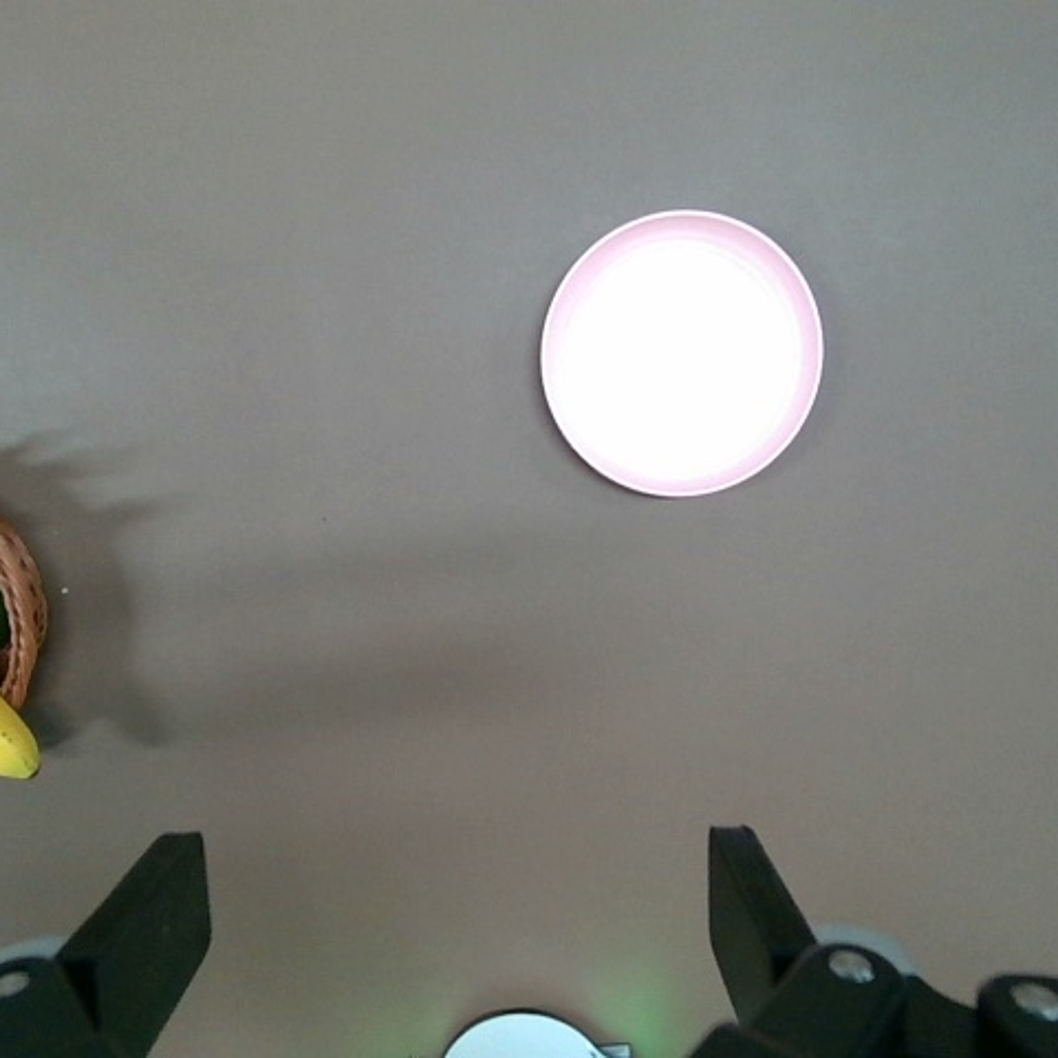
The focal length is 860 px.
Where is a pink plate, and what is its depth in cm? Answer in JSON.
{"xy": [682, 329], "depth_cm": 60.3}
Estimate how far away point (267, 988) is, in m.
0.717
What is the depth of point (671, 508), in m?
0.635
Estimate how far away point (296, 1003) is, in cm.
71.8
